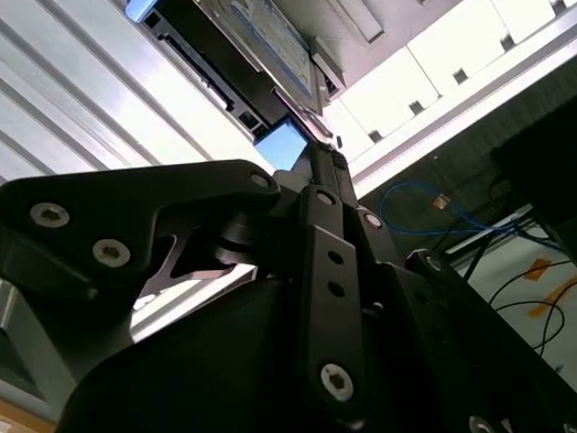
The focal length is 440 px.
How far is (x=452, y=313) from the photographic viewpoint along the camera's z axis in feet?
0.330

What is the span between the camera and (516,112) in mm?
1173

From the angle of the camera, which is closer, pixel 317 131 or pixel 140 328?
pixel 317 131

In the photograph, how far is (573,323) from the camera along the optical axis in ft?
4.907

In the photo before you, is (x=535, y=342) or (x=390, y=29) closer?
(x=390, y=29)

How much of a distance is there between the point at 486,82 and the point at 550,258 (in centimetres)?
119.9

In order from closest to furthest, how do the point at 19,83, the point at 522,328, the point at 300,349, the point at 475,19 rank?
the point at 300,349 → the point at 475,19 → the point at 19,83 → the point at 522,328

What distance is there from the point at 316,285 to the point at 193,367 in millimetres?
28

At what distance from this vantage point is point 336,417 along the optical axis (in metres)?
0.062

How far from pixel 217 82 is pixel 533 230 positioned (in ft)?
4.287

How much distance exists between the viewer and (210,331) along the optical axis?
7.4 cm

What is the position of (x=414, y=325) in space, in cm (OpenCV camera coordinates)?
(2.4, 2.0, 8.3)

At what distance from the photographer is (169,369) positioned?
0.212 ft

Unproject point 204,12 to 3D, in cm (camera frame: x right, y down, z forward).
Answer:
(-3.2, -7.8, 16.2)

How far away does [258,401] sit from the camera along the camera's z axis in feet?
0.217

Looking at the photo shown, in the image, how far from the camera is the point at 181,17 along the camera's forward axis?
16.3cm

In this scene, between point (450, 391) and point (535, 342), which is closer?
point (450, 391)

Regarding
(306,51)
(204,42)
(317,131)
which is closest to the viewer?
(204,42)

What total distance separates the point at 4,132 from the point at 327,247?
0.366 meters

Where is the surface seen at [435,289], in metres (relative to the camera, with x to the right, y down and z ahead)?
(0.036, 0.018, 0.107)

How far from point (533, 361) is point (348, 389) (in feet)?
0.151

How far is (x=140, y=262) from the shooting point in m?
0.077

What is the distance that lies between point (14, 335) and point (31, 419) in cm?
80.3
